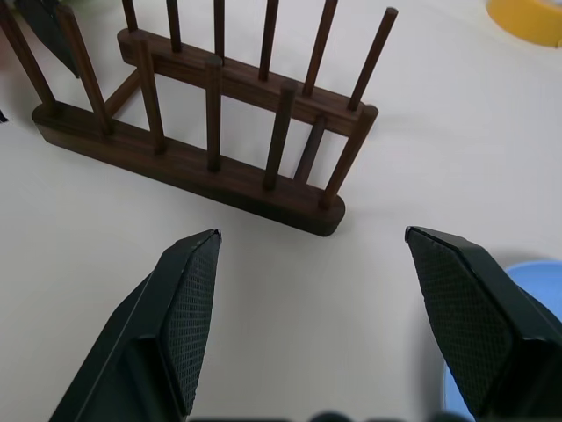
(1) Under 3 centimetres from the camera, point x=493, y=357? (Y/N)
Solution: N
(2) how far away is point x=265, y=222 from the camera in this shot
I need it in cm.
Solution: 22.3 centimetres
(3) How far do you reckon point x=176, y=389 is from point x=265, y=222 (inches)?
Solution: 6.3 inches
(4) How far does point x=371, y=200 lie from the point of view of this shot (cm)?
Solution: 24.5 centimetres
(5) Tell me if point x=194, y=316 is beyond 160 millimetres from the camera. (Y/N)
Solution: N
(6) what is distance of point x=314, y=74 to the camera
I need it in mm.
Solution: 251 millimetres
